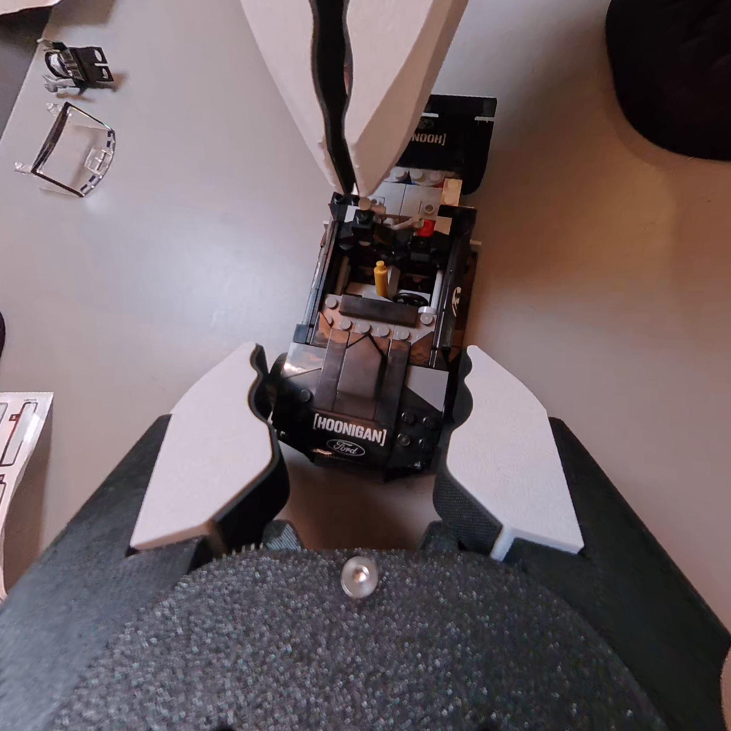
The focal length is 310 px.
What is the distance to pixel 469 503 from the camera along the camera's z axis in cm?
6.6

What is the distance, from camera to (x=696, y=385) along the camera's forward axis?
0.131m

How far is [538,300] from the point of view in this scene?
0.476 feet

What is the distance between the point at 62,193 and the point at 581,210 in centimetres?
29.5

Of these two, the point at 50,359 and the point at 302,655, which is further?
the point at 50,359

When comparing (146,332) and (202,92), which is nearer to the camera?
(146,332)

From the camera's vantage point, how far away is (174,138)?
0.609 ft

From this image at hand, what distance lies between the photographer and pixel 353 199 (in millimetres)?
137

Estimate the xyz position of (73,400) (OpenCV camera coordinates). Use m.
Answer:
(-0.154, 0.018, 0.161)

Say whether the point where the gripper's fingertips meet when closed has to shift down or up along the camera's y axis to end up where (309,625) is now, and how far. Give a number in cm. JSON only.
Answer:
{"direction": "down", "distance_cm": 4.6}

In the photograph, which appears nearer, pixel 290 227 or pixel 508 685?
pixel 508 685

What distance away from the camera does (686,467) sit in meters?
0.126

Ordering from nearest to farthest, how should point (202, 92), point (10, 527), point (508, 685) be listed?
1. point (508, 685)
2. point (10, 527)
3. point (202, 92)

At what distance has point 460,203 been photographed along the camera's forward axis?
0.158 m

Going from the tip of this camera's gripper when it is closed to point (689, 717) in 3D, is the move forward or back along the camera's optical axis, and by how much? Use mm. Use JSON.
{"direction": "back", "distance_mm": 104}

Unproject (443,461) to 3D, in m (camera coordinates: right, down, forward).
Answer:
(0.019, 0.023, 0.074)

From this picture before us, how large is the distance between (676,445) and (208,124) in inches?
11.50

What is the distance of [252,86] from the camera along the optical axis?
18.6 centimetres

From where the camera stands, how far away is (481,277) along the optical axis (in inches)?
5.91

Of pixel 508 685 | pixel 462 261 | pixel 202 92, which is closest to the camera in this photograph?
pixel 508 685

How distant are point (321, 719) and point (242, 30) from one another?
1.014 feet

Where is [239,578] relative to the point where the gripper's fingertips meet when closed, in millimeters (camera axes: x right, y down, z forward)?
(-19, 43, -95)

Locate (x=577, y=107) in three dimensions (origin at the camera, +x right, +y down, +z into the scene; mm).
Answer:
(111, -135, 160)

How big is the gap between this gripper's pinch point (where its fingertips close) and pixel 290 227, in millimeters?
80

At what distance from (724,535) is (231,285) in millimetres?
243

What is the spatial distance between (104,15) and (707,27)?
352 mm

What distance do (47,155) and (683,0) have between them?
0.334 m
